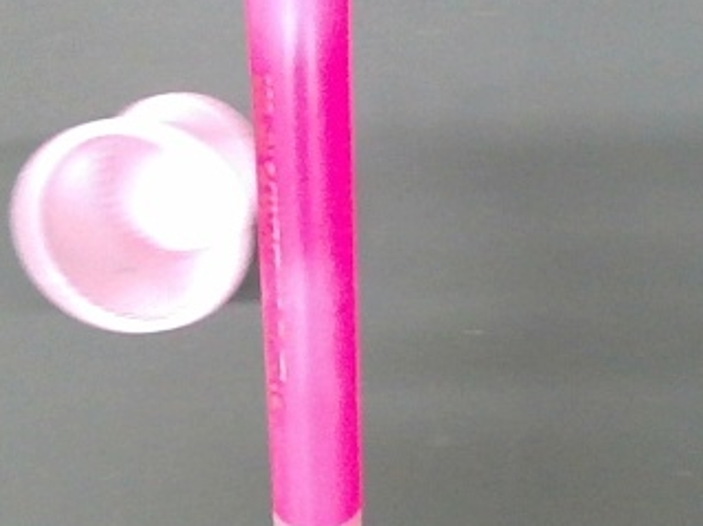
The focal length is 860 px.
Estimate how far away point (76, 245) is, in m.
0.383
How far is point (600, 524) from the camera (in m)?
0.526
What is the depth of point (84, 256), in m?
0.385
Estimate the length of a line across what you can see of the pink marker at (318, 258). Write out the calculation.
Actual size ~ 1.4 cm
Endpoints: (260, 260), (353, 258)
Apparent size = sqrt((353 - 260)**2 + (260 - 258)**2) = 93 px
